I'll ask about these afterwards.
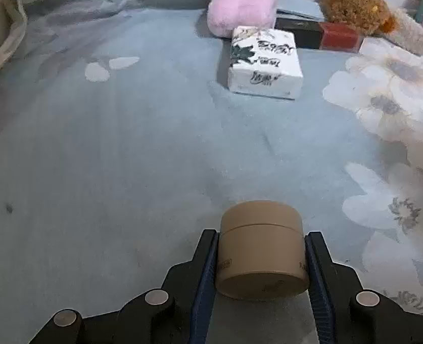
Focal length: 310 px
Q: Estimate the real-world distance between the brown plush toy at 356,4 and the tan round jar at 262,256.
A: about 11.6 in
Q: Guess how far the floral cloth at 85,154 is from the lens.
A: about 6.8 in
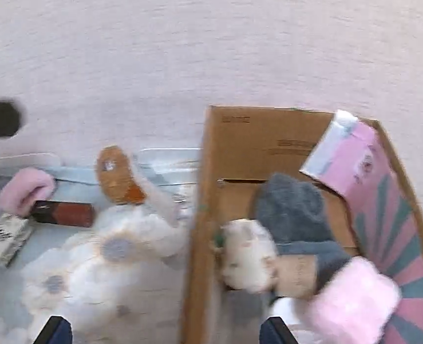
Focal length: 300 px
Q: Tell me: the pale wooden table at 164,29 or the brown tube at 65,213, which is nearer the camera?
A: the pale wooden table
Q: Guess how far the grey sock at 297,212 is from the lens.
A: about 9.9 in
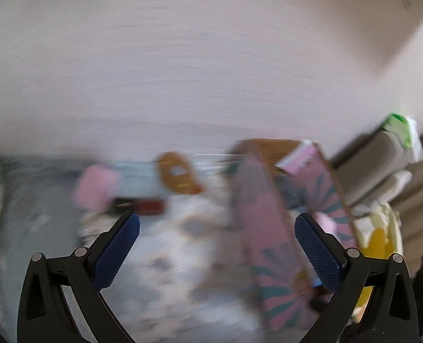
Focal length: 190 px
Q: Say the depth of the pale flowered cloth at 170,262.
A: about 9.6 in
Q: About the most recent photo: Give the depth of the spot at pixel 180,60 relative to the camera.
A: about 6.3 in
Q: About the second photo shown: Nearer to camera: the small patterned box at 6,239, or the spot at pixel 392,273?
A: the spot at pixel 392,273
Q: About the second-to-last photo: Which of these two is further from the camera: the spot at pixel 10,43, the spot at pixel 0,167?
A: the spot at pixel 0,167
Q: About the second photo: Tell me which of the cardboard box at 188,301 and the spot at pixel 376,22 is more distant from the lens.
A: the spot at pixel 376,22
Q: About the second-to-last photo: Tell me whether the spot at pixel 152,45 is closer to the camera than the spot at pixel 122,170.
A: yep
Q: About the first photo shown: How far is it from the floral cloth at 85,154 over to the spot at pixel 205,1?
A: about 7.9 in
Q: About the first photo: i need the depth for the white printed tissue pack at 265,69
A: about 7.8 in
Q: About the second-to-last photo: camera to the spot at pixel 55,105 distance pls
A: about 11.9 in
